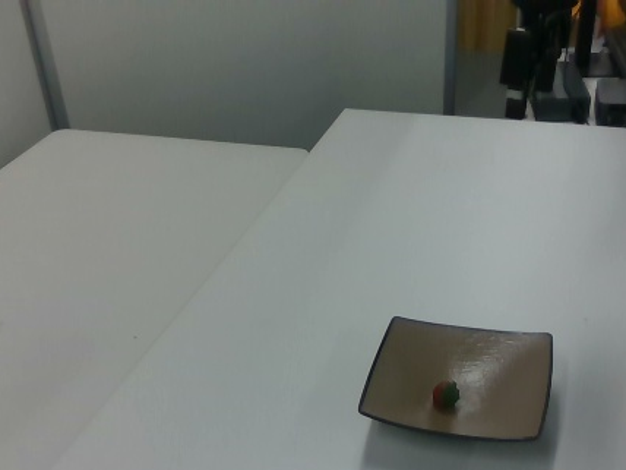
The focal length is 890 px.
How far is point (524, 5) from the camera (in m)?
0.948
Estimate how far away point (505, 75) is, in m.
0.964
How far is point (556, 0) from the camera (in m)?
0.934
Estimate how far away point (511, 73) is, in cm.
98.0
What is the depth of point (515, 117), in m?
1.008
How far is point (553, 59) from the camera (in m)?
1.045
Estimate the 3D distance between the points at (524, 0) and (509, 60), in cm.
6.3
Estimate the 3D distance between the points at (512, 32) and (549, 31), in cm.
5.4
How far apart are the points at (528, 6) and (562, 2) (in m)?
0.034
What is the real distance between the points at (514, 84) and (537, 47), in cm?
5.2
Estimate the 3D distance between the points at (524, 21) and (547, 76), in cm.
11.9
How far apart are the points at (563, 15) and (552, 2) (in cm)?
9.5
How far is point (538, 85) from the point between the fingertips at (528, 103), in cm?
4.4
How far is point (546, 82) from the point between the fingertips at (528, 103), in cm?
4.5
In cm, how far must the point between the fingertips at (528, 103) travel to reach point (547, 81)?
4.6
